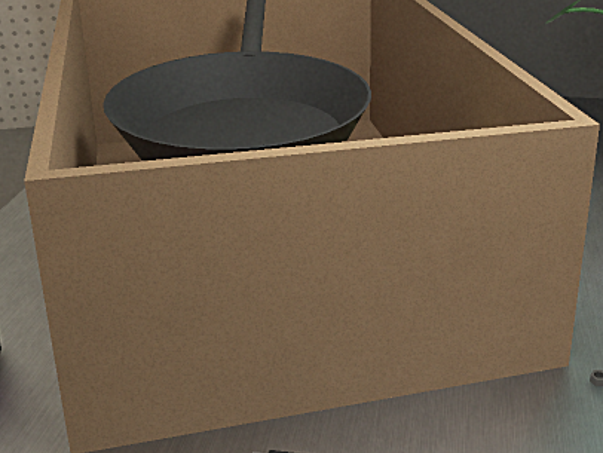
Question: Compute the depth of point (599, 262) in camera coordinates. Tell me briefly.
Answer: Roughly 86.9 cm.

Question: The pan near (236, 100) and point (296, 153): which of them is farther from the lens? Tell me briefly.
Answer: Farther: the pan near (236, 100)

Question: Taking depth into account, what's the distance between the pan near (236, 100) and point (198, 144)? Tell me briefly.
Answer: approx 11.1 cm

Question: Is the separation between point (226, 296) and the camera under 35 cm?
Answer: no

Question: what is distance of point (232, 34) to the camera
Tell me briefly.
Answer: 113.2 cm from the camera.

Question: Which sits further from the lens, point (364, 122) or point (244, 115)? Answer in a sentence.
Answer: Point (364, 122), it's more distant.

